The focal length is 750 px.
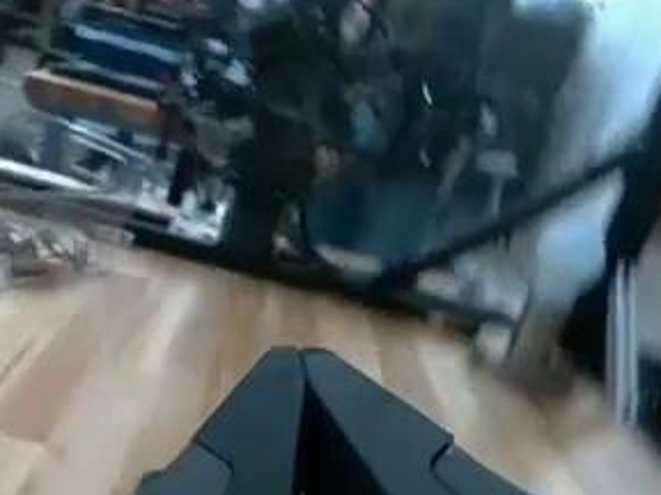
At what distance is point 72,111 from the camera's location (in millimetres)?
1750

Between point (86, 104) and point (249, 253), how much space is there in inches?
45.41

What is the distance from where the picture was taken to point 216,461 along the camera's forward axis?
6.8 centimetres

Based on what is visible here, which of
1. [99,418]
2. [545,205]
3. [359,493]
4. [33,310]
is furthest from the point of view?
[545,205]

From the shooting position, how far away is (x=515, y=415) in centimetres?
63.6

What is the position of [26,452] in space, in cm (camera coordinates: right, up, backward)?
(-16.5, -11.2, -38.5)

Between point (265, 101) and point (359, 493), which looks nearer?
point (359, 493)

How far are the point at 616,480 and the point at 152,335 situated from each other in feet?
1.204

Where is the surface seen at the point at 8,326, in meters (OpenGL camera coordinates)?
(-0.230, -0.056, -0.506)

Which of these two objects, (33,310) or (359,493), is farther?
(33,310)

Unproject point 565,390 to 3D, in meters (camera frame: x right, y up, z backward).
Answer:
(0.215, -0.133, -0.718)

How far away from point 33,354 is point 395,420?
0.456 meters

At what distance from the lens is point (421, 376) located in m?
0.654

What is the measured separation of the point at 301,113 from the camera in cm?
62.7

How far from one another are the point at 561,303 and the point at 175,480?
68.0cm

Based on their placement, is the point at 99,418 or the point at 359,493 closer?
the point at 359,493

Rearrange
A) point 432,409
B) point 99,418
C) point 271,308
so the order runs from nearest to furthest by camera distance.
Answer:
point 99,418, point 432,409, point 271,308

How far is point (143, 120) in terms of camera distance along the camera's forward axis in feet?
5.818

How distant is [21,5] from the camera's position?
4.621m

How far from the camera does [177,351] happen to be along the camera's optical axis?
0.556 m

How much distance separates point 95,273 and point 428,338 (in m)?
0.331

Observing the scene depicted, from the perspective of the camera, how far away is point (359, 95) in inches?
25.31

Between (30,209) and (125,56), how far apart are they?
1.286 m
